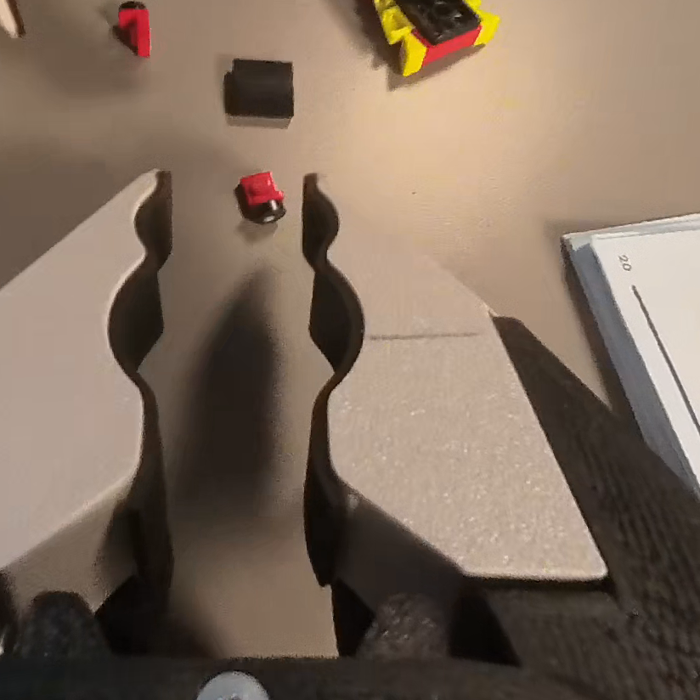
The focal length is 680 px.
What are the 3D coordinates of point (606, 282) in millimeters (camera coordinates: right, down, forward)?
(60, -19, 177)

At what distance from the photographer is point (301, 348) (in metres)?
0.16

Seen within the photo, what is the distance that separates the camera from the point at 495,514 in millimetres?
75

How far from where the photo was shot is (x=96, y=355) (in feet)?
0.28

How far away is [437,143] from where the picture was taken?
18.5 cm

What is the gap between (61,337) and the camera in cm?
8.7

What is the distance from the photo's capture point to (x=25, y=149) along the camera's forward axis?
0.15 metres

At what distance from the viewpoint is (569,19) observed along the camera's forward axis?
20.7 centimetres

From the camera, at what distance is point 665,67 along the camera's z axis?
21.1 cm

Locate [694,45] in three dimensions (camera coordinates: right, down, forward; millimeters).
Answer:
(103, -96, 216)

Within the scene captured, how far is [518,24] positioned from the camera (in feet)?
0.66
